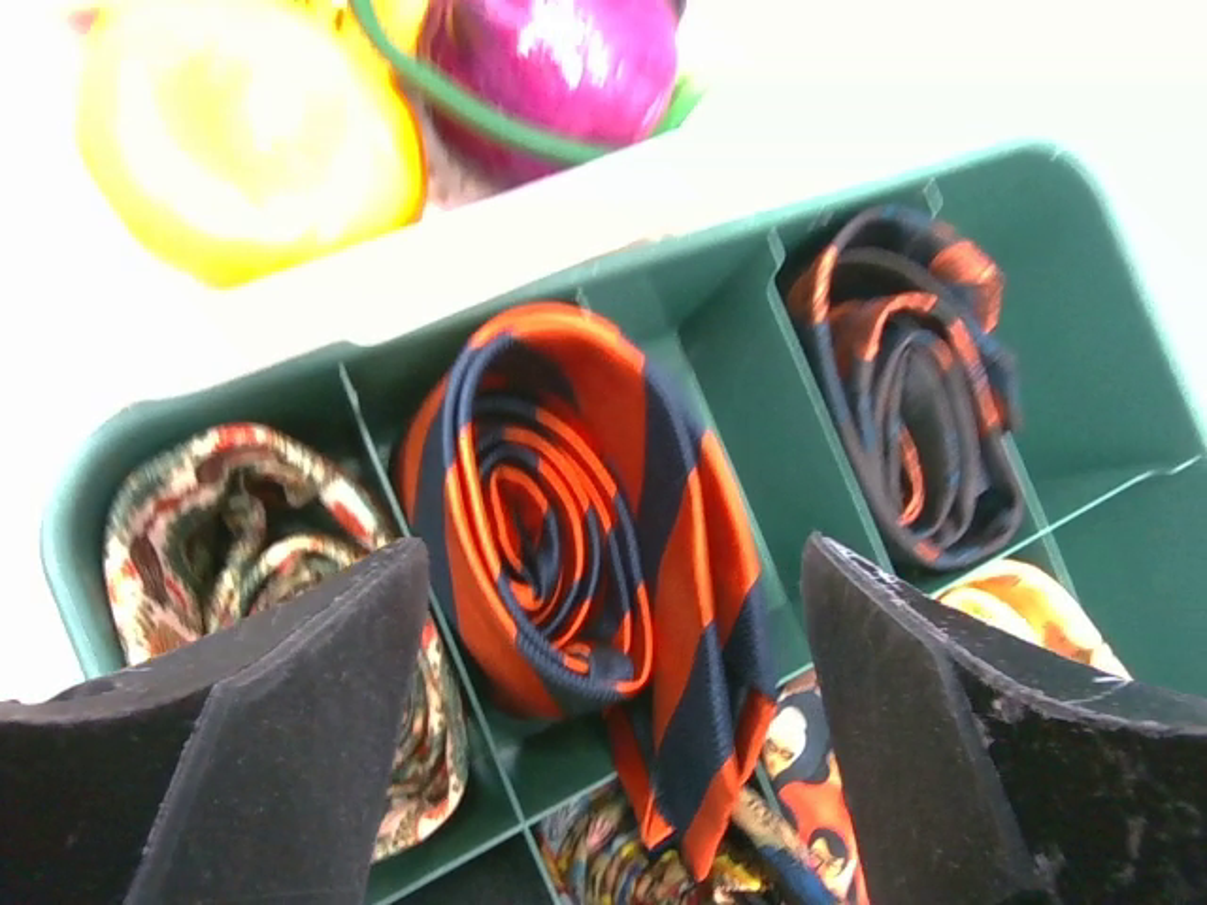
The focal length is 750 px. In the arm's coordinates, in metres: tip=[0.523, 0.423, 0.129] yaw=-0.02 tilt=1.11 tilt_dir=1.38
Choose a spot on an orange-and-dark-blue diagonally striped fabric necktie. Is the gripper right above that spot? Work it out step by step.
Orange-and-dark-blue diagonally striped fabric necktie: pixel (572, 498)
Spot straight below the gripper: (571, 563)
Gap right in the image ≈ 0.000 m
Gap up in the image ≈ 0.016 m
Image right, in the arm's axes = (cos(yaw), sin(yaw)) = (cos(-0.02), sin(-0.02)) = (1.000, -0.020)
Image up, in the arm's axes = (-sin(yaw), cos(yaw)) = (0.020, 1.000)
Move = gap right × image right + gap up × image up = 0.000 × (1.000, -0.020) + 0.016 × (0.020, 1.000) = (0.000, 0.016) m
Goal = tip + move = (0.523, 0.423) + (0.000, 0.016) = (0.523, 0.439) m
Distance to move = √(0.000² + 0.016²) = 0.016 m
Lined up (within 0.02 m)? 0.016 < 0.02, so yes
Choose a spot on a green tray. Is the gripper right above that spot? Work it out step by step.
Green tray: pixel (1107, 444)
Spot straight below the gripper: (571, 563)
Gap right in the image ≈ 0.196 m
Gap up in the image ≈ 0.047 m
Image right, in the arm's axes = (cos(yaw), sin(yaw)) = (cos(-0.02), sin(-0.02)) = (1.000, -0.020)
Image up, in the arm's axes = (-sin(yaw), cos(yaw)) = (0.020, 1.000)
Move = gap right × image right + gap up × image up = 0.196 × (1.000, -0.020) + 0.047 × (0.020, 1.000) = (0.197, 0.043) m
Goal = tip + move = (0.523, 0.423) + (0.197, 0.043) = (0.720, 0.466) m
Distance to move = √(0.197² + 0.043²) = 0.202 m
Lined up (within 0.02 m)? 0.202 ≥ 0.02, so no
